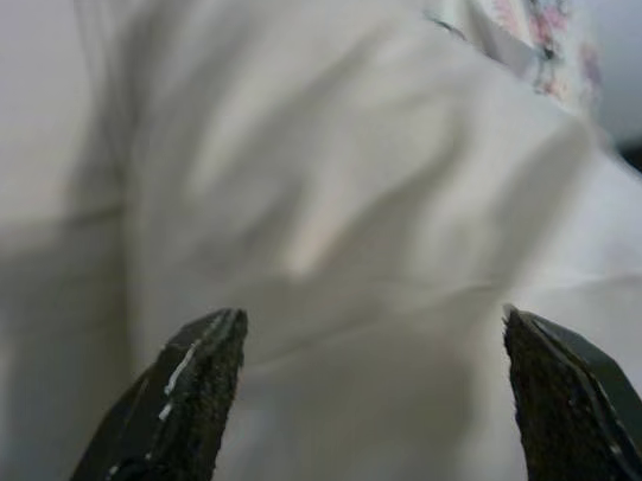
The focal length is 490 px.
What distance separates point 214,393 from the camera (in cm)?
9.3

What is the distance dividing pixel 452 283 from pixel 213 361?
0.238 ft

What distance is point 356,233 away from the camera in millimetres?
156

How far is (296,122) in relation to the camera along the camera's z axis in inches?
7.40

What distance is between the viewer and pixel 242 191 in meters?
0.18

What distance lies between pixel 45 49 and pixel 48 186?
0.07 metres

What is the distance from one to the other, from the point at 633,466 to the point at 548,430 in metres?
0.02

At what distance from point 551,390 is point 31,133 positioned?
0.829 ft

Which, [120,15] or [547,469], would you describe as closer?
[547,469]

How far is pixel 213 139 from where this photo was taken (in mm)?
196

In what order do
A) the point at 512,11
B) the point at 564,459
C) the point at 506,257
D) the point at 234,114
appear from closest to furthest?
the point at 564,459, the point at 506,257, the point at 234,114, the point at 512,11

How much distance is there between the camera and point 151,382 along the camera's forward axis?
0.08 meters

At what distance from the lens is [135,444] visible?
0.07 m

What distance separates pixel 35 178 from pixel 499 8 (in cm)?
63.7

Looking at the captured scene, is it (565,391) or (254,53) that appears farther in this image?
(254,53)

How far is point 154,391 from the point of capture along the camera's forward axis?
77 mm

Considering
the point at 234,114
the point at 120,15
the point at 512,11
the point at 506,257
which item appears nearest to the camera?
the point at 506,257

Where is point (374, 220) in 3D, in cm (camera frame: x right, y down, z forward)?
(1.7, -0.6, 15.7)

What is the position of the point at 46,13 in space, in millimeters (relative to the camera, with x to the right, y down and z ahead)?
(-142, -118, 246)

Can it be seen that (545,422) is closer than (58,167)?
Yes

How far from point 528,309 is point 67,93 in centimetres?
24.5

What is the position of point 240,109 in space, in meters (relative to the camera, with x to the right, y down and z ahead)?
(-0.033, -0.054, 0.198)

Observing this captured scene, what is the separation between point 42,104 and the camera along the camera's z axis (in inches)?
9.50
